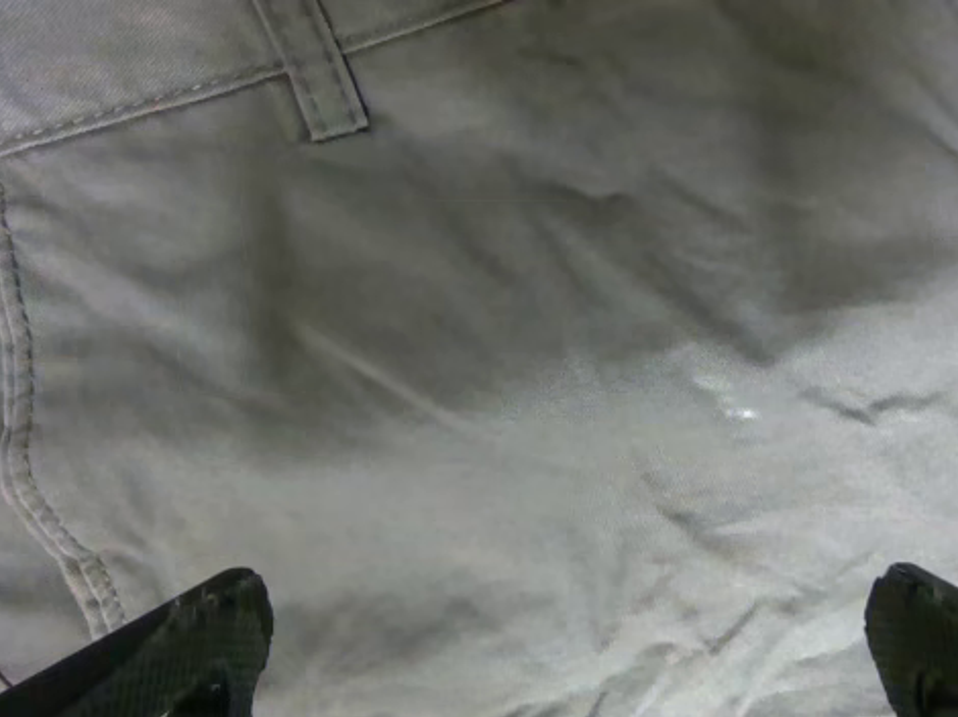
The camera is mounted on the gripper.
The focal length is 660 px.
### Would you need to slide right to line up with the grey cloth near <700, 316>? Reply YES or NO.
YES

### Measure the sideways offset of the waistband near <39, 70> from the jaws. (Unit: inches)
left: 3.8 inches

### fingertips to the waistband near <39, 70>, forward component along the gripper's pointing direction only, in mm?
about 60 millimeters

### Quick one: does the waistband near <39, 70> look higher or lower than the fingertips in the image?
higher

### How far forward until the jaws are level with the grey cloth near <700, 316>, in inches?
about 2.8 inches

